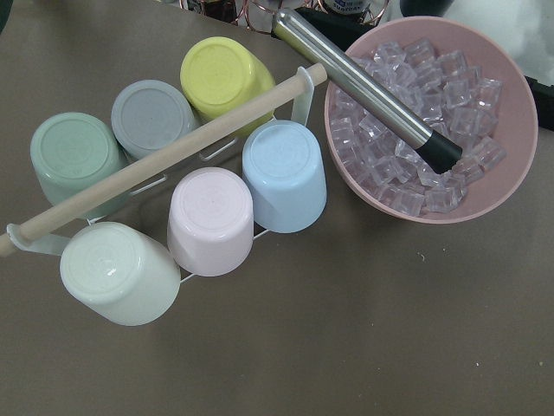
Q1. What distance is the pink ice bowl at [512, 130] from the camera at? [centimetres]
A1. 39.4 centimetres.

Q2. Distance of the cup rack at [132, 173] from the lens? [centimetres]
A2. Maybe 26.7 centimetres.

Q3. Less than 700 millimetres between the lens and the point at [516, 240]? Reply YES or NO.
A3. YES

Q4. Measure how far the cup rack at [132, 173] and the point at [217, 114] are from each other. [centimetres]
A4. Best guess: 7.9 centimetres.

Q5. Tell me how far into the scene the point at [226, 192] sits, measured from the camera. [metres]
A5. About 0.285 metres.

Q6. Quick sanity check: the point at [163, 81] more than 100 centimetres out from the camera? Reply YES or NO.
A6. NO

